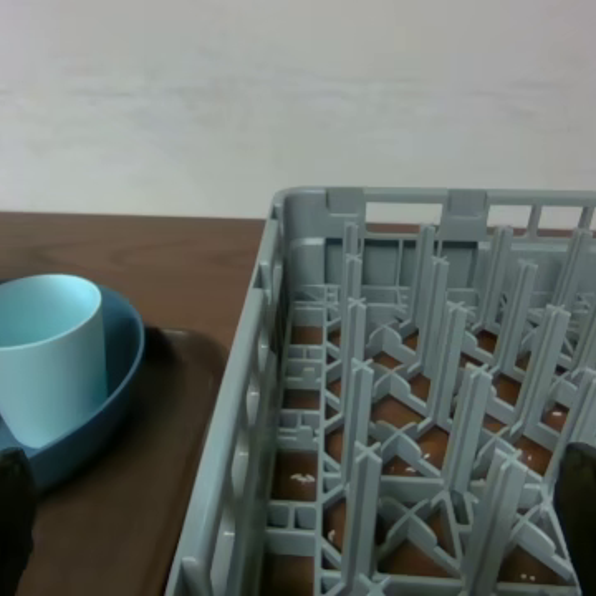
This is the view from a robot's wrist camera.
Splitting the image down the middle, would the right piece hold less or more of the light blue cup than the left piece?
less
To put the light blue cup dead centre, is aiming the camera a bit more to the left the correct fix?
yes
